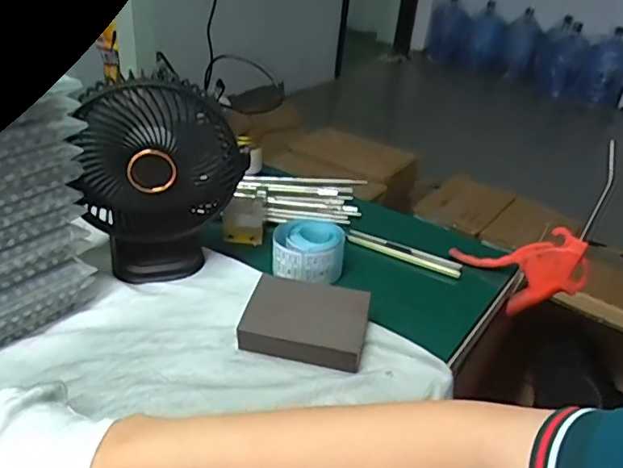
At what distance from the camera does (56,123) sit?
0.411m

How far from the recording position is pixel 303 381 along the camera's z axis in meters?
0.427

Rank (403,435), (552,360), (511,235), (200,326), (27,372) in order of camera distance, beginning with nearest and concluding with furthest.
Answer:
(403,435), (27,372), (200,326), (552,360), (511,235)

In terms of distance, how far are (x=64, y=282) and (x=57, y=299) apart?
0.091 ft

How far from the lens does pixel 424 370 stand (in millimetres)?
444

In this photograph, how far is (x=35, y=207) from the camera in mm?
421

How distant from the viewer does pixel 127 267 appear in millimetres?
531

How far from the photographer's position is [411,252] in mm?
588

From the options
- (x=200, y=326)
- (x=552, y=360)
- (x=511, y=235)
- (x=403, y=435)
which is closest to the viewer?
(x=403, y=435)

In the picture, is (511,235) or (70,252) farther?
(511,235)

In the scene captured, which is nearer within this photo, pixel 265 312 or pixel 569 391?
pixel 265 312

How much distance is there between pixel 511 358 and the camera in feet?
2.427

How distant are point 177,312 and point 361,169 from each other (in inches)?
44.36

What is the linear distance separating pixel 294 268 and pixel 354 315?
8.4cm

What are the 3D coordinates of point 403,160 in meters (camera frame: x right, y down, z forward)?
(0.243, -0.192, 1.491)

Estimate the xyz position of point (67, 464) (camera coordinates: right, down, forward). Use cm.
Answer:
(-13.3, 12.6, 30.9)

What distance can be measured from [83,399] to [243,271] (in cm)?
19.0

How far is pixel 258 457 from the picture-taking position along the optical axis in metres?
0.290

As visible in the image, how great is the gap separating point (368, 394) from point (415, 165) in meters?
1.131

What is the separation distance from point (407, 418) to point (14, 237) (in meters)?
0.312

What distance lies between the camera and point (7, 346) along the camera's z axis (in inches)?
17.70

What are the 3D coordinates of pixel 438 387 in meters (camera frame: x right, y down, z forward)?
(0.097, 0.117, 0.433)

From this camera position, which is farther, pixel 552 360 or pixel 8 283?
pixel 552 360
